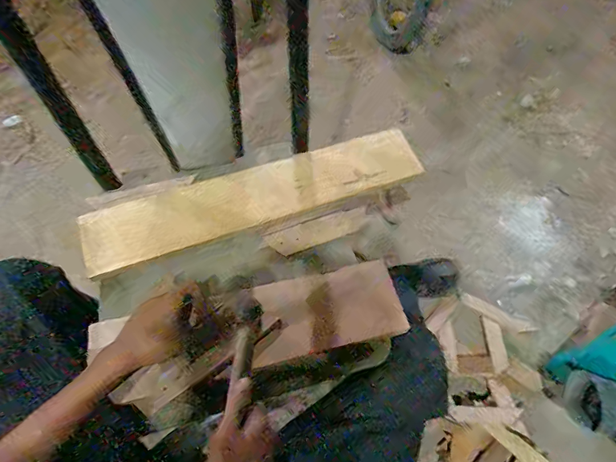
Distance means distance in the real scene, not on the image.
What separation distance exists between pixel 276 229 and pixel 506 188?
90.2 centimetres

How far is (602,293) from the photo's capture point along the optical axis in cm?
102.5

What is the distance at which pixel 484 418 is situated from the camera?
31.76 inches

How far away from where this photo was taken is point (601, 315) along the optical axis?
98.7 centimetres

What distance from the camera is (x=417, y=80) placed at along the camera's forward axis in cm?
127.8

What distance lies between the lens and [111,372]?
1.369 ft

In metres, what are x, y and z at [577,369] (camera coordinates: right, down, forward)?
(0.591, 0.303, 0.829)

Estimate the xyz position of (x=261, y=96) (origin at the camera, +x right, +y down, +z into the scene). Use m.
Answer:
(-0.073, -0.213, 0.611)

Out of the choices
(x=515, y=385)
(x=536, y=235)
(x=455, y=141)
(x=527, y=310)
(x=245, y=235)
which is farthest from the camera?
(x=455, y=141)

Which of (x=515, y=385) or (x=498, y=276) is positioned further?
(x=498, y=276)

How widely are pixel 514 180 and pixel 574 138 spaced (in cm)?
30.9

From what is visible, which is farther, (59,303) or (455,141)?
(455,141)

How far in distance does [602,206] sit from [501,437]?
851 millimetres

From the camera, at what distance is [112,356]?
0.429 metres

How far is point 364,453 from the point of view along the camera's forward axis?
45.9 cm

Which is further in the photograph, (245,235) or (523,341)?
(523,341)

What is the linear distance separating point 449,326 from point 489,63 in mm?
960

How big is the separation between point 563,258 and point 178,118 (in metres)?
1.084

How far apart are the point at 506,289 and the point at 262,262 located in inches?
30.57

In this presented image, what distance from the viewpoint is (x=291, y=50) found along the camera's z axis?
1.922ft

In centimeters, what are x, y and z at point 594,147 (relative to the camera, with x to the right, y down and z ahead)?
(97.8, -28.6, 129.2)

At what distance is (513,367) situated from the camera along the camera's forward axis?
931mm

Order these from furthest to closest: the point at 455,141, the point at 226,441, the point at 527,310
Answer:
the point at 455,141 > the point at 527,310 > the point at 226,441
